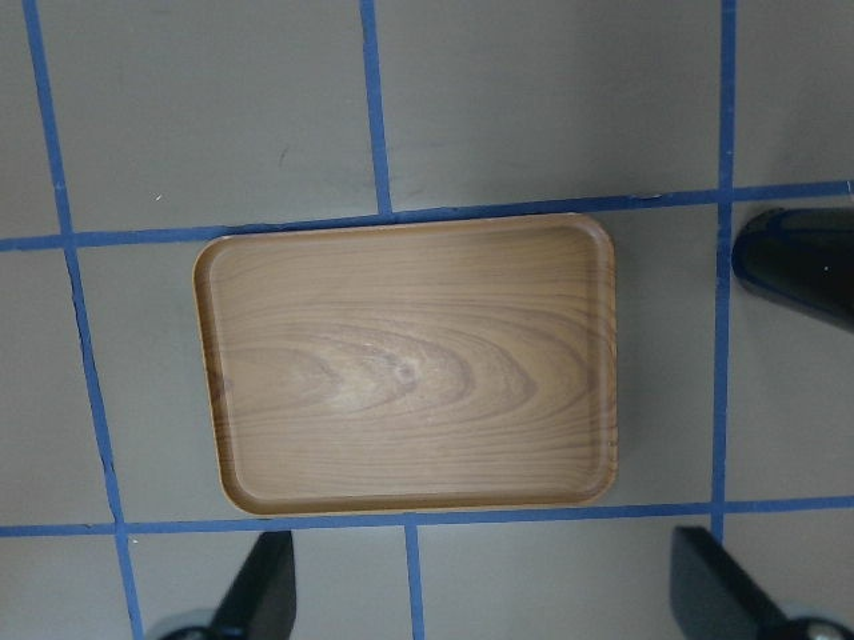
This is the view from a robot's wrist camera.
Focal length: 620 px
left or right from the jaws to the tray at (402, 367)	left
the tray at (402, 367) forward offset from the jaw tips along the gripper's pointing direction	31 cm
